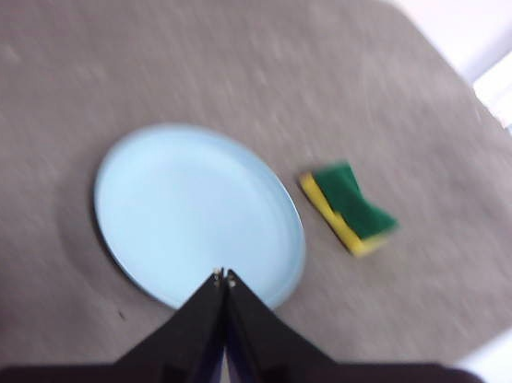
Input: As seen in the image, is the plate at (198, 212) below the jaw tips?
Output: no
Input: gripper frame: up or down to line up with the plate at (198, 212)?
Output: down
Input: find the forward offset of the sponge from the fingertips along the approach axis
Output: 0.307 metres
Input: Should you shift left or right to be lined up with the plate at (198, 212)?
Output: left
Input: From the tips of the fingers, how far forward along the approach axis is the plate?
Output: 0.257 metres
